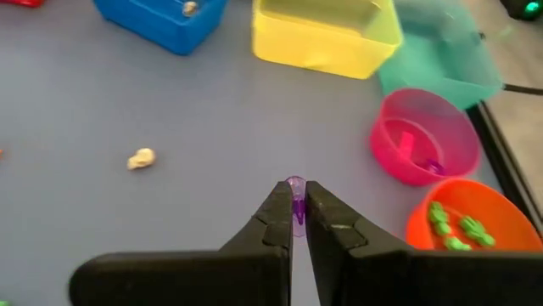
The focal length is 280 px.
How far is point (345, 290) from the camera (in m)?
0.062
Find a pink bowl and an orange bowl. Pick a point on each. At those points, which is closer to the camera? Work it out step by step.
Pink bowl: pixel (425, 145), depth: about 34.3 cm
Orange bowl: pixel (467, 198), depth: about 28.6 cm
Compare the depths: 28.6 < 34.3
Closer to the camera: orange bowl
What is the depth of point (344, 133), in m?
0.330
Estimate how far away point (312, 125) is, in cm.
32.7
